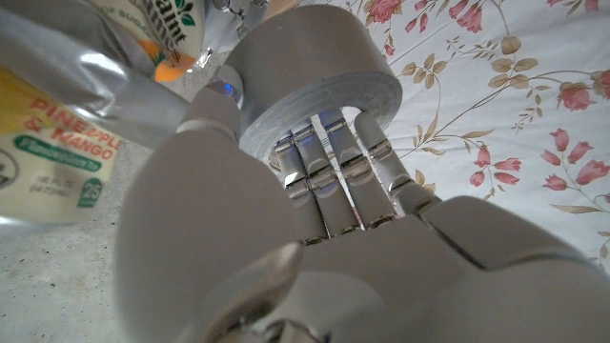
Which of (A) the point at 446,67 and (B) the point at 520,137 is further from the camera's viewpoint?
(A) the point at 446,67

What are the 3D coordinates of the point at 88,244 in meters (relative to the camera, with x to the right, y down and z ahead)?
(-0.604, 0.178, 0.605)

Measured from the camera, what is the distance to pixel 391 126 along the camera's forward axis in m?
0.420

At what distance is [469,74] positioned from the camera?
32.4cm

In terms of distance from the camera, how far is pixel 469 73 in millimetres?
324

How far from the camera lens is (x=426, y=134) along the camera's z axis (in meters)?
0.374

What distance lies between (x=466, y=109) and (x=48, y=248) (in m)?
0.988

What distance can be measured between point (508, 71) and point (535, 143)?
96 millimetres

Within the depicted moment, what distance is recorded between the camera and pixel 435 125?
36.3 centimetres

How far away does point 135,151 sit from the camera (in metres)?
0.689

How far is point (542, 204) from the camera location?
275 millimetres

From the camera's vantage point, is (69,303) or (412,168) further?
(69,303)

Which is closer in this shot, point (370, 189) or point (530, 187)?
point (370, 189)

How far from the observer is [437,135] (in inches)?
14.21

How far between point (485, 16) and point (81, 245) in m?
1.007

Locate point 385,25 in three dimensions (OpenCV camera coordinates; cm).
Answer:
(16.8, -27.4, 41.7)

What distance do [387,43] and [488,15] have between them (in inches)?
5.99
